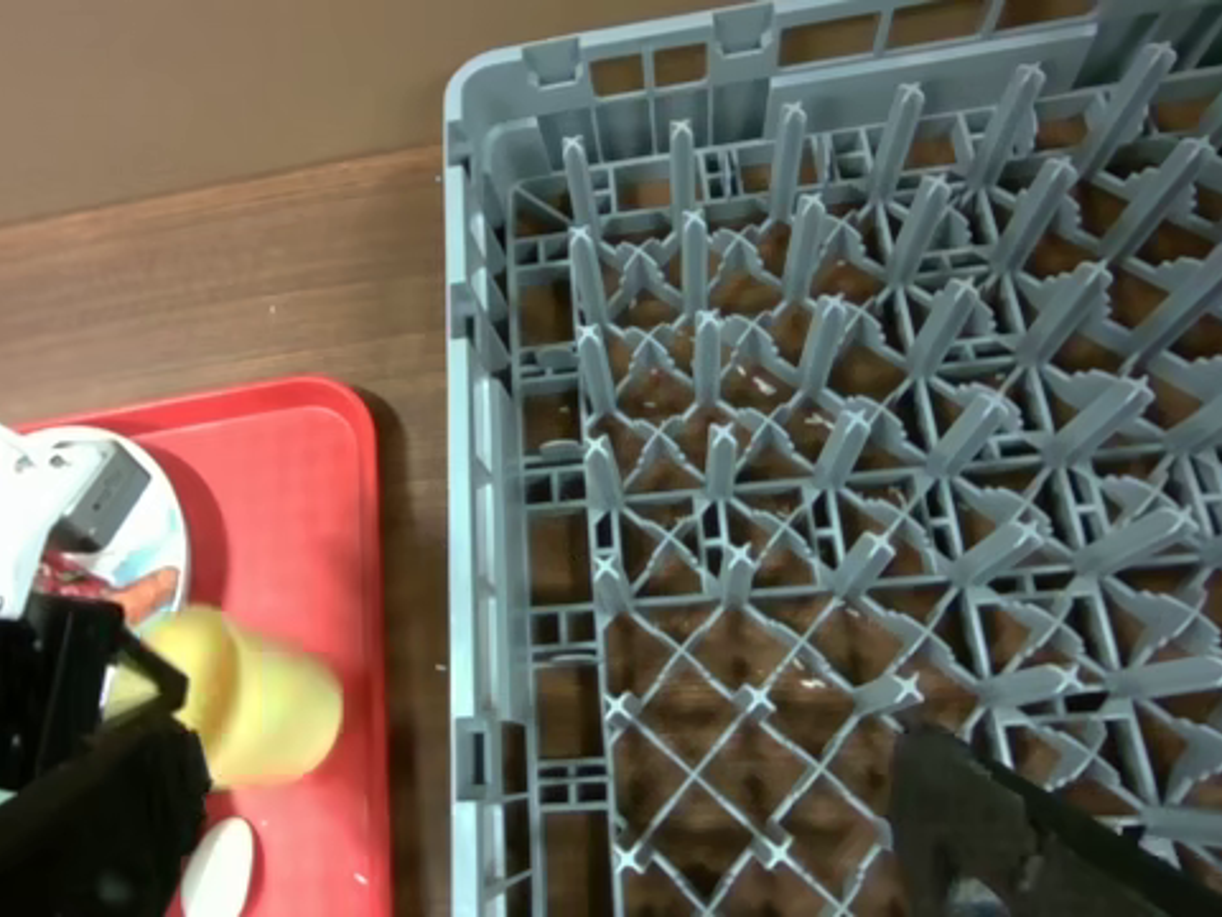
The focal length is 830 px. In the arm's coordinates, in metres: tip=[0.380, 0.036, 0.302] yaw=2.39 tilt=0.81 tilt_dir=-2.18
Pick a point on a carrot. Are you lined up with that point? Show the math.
Carrot: pixel (143, 597)
Going straight down, the gripper lands at: (642, 771)
Error right in the image ≈ -0.257 m
Error up in the image ≈ 0.084 m
Image right, in the arm's axes = (cos(yaw), sin(yaw)) = (cos(2.39), sin(2.39)) = (-0.731, 0.683)
Image up, in the arm's axes = (-sin(yaw), cos(yaw)) = (-0.683, -0.731)
Move = error right · image right + error up · image up = -0.257 · (-0.731, 0.683) + 0.084 · (-0.683, -0.731) = (0.130, -0.237) m
Goal = tip + move = (0.380, 0.036) + (0.130, -0.237) = (0.510, -0.201) m
Length of the move = √(0.130² + (-0.237)²) = 0.270 m
Lined up (within 0.02 m)? 0.270 ≥ 0.02, so no
